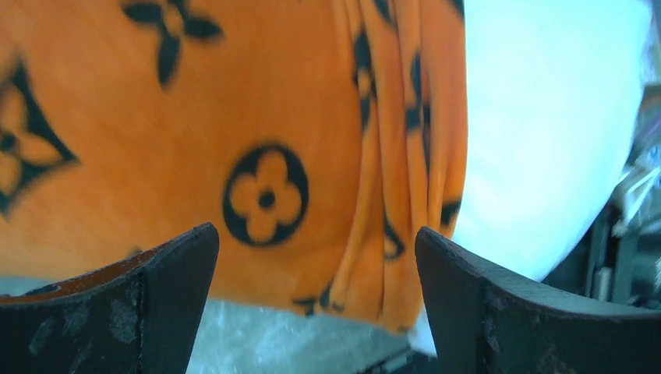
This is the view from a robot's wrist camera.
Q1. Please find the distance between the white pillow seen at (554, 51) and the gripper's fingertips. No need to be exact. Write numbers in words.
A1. Twenty-one centimetres

